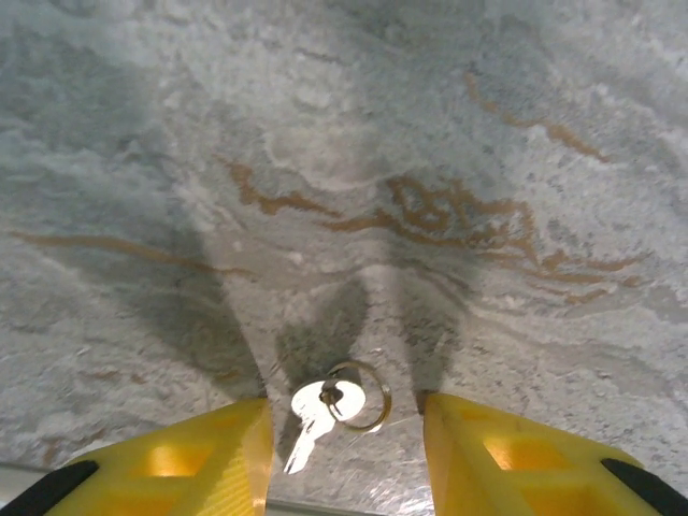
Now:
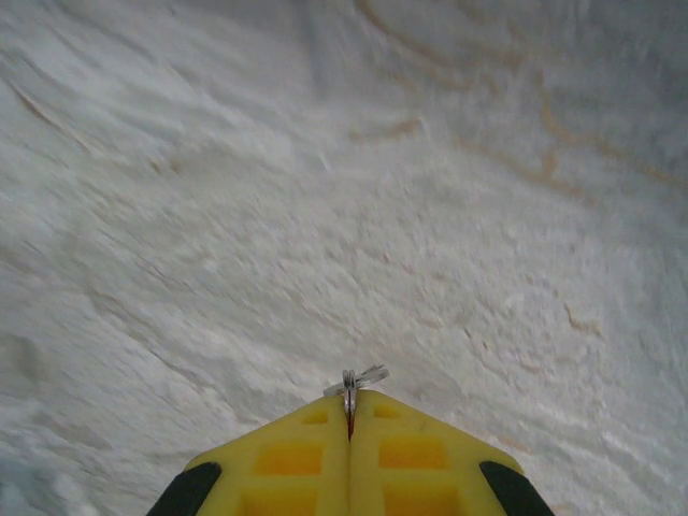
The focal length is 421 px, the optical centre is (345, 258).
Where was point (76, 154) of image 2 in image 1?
out of view
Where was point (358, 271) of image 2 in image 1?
out of view
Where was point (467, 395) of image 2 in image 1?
[497, 20]
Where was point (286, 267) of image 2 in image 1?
out of view
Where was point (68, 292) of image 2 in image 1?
out of view
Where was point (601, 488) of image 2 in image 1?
out of view
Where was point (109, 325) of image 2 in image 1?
out of view
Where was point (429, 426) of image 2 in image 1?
on the gripper
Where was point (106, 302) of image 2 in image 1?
out of view
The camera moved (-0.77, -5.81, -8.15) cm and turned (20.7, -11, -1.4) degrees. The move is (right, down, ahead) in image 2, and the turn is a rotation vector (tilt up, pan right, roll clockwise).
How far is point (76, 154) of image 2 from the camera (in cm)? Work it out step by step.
Match in image 1: out of view, so can't triangulate
Depth ~ 16.0 cm
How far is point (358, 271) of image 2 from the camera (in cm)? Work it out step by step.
Match in image 1: out of view, so can't triangulate
Depth ~ 14.6 cm
